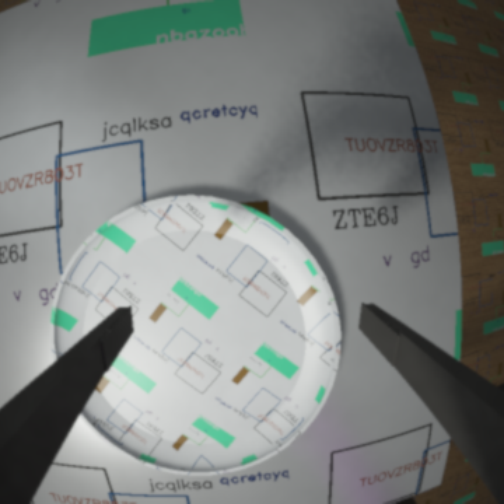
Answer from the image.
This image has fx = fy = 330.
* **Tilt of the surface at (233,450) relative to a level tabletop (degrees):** 26
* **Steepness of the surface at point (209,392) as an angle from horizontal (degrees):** 0
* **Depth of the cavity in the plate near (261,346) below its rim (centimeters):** 1.7
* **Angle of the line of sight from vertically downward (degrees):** 5
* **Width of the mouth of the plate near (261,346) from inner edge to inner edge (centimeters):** 25.0
